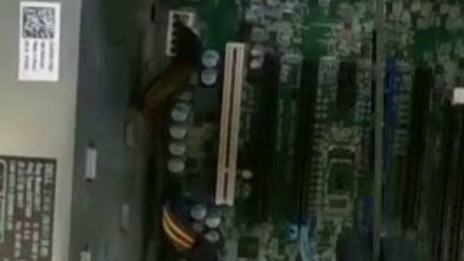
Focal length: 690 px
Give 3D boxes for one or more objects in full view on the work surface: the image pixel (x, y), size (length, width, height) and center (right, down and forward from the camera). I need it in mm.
1. black plastic part: [309, 74]; [88, 10, 25]; [40, 4, 383] mm

